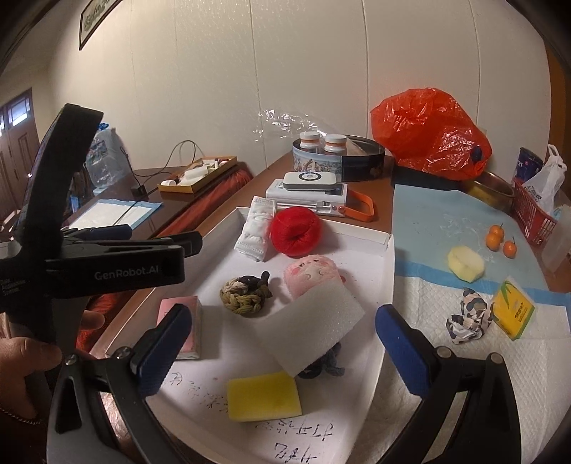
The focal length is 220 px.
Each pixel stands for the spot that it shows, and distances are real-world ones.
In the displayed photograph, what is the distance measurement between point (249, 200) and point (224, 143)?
1.857 ft

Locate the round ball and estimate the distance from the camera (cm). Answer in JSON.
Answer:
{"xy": [295, 231], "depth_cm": 28.7}

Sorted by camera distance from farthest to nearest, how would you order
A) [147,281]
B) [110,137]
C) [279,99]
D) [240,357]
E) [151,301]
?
[110,137]
[279,99]
[151,301]
[240,357]
[147,281]

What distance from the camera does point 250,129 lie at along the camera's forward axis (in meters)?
0.79

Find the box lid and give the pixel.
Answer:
(387,271)

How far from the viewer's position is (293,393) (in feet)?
0.48

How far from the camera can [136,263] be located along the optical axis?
90 mm

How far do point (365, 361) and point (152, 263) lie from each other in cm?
20.5

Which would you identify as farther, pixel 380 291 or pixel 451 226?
pixel 451 226

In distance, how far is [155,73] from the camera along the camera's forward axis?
71.8cm

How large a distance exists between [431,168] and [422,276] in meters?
0.30

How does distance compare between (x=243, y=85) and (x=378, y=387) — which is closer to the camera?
(x=378, y=387)

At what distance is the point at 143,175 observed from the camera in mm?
1010

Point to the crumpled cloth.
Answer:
(469, 316)

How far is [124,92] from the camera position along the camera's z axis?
834 millimetres

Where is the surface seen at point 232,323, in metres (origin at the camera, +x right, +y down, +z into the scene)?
(-0.059, 0.094, 0.236)

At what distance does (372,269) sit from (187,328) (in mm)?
250

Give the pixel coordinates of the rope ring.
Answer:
[244,293]

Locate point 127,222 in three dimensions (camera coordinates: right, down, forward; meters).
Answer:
(-0.516, -0.061, 0.593)

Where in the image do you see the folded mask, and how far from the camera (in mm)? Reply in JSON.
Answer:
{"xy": [254, 228], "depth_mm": 306}

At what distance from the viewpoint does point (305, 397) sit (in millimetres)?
165

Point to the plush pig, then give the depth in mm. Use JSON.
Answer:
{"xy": [311, 277], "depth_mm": 227}

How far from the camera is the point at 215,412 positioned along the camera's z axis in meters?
0.15
